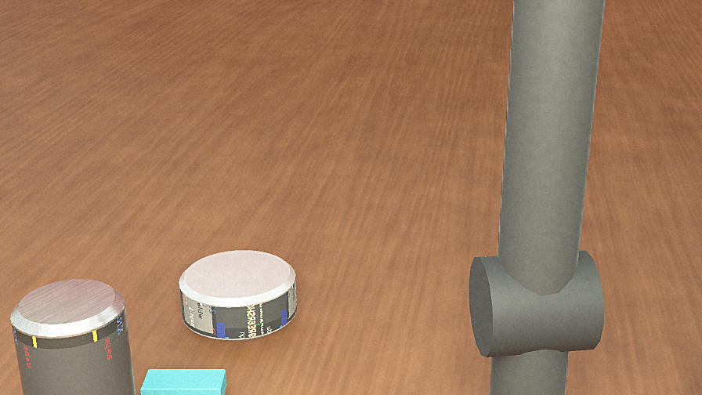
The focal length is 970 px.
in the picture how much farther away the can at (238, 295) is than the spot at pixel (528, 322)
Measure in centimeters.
19.9 centimetres
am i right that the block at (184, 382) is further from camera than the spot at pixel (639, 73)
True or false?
false
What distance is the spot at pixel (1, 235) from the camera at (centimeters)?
85.6 centimetres
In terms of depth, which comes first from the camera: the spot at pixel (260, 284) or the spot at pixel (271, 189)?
the spot at pixel (260, 284)
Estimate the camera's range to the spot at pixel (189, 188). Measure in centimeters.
95.4 centimetres
